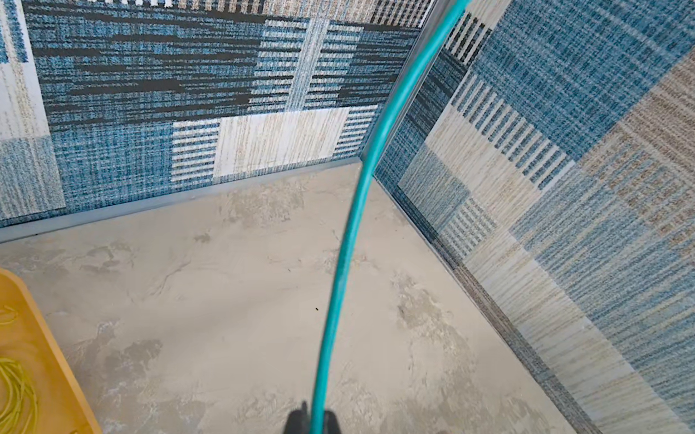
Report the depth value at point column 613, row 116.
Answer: 509 mm
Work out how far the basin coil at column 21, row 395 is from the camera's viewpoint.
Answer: 329 mm
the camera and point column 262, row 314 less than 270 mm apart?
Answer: nope
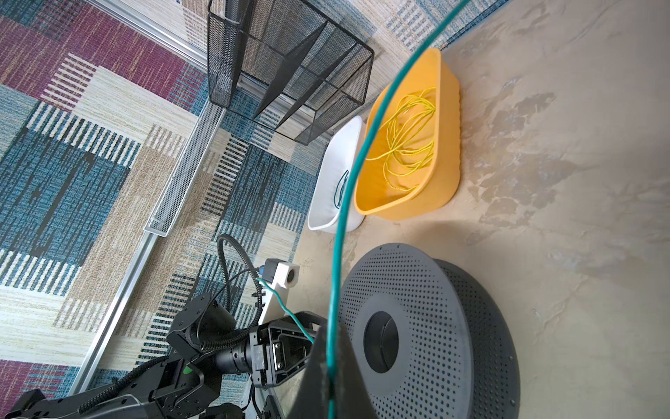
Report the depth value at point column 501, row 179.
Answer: 264 mm
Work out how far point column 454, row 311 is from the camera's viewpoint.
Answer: 191 mm
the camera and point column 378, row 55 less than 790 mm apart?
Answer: yep
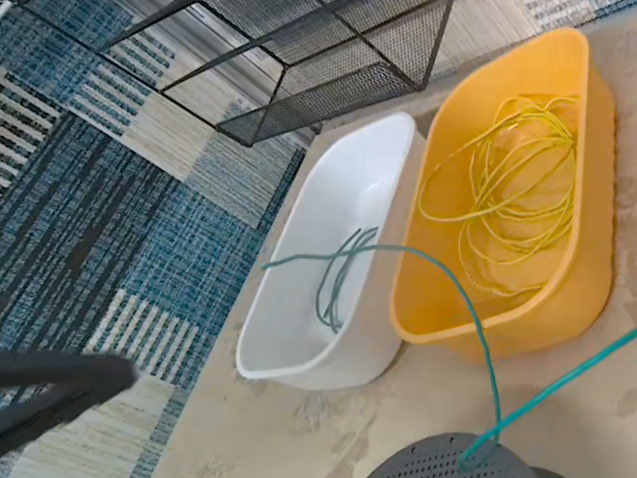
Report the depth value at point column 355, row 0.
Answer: 695 mm
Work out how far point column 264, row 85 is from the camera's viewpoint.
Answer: 914 mm
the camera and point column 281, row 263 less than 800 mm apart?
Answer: yep
